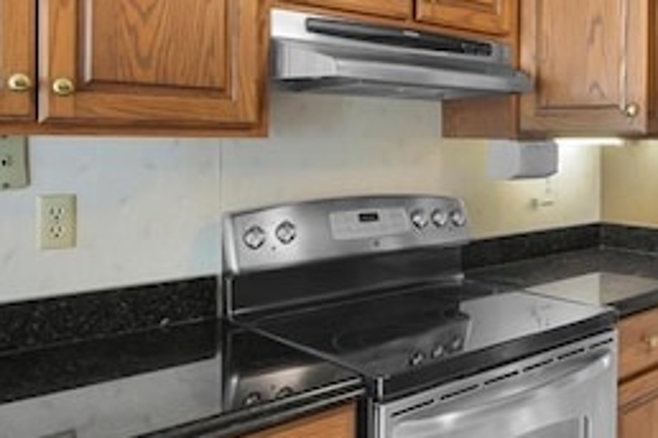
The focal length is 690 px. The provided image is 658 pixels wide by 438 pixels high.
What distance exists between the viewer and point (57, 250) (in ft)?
5.50

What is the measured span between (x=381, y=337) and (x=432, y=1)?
2.85ft

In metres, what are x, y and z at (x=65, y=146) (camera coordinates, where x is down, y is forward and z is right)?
(-0.17, 1.66, -0.53)

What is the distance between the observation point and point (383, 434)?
1.38 meters

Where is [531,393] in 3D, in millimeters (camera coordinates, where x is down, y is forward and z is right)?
(400, 1573, 471)

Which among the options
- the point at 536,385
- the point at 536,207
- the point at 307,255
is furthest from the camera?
the point at 536,207

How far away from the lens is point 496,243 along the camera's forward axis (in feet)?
7.91

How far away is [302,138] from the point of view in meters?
1.96

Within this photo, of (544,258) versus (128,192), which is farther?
(544,258)

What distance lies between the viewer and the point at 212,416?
1240mm

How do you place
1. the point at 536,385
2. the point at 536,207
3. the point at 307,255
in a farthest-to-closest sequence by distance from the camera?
1. the point at 536,207
2. the point at 307,255
3. the point at 536,385

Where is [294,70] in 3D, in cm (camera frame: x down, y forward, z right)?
(-33, 156, -6)

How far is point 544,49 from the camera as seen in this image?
1.94 m

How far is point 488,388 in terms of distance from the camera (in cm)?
151

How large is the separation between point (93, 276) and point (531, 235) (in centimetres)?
148

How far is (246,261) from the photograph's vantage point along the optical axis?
1815 millimetres

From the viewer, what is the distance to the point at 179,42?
4.81 ft

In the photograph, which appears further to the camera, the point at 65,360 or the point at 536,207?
the point at 536,207

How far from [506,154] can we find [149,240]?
1071 millimetres

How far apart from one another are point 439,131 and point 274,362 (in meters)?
1.02

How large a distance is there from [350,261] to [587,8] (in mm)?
979

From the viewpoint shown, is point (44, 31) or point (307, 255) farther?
point (307, 255)

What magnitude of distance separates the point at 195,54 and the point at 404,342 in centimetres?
75
